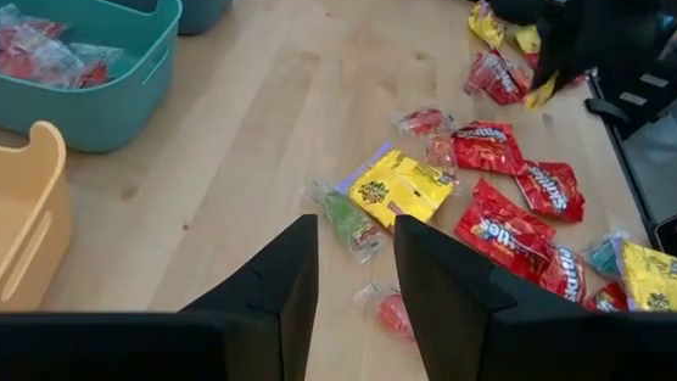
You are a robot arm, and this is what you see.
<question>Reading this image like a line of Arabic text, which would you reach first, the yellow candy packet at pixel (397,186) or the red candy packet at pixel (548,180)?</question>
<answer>the red candy packet</answer>
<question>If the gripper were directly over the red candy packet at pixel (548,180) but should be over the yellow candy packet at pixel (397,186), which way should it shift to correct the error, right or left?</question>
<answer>left</answer>
